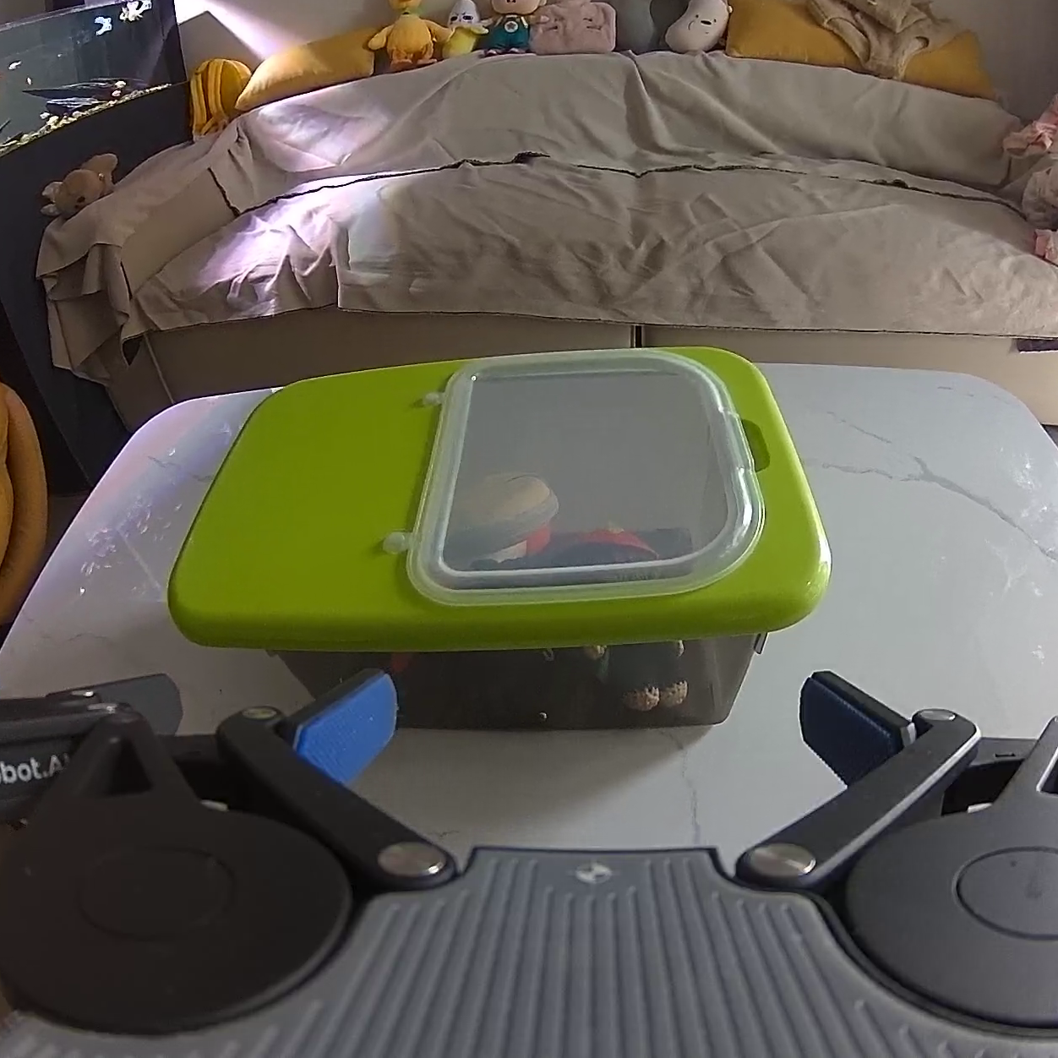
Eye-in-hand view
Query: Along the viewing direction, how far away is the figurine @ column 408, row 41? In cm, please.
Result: It's roughly 119.6 centimetres from the lens.
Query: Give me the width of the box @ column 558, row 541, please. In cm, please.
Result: Approximately 24.2 centimetres.
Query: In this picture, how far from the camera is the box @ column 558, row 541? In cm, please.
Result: Its depth is about 31.4 centimetres.
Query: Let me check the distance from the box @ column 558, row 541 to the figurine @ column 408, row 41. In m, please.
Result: Somewhere around 1.599 metres.
